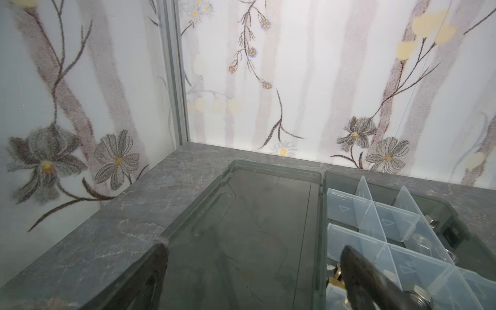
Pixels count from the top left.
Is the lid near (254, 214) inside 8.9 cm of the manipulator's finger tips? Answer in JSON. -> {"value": false}
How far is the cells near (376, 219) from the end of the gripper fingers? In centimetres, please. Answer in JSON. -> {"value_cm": 22.0}
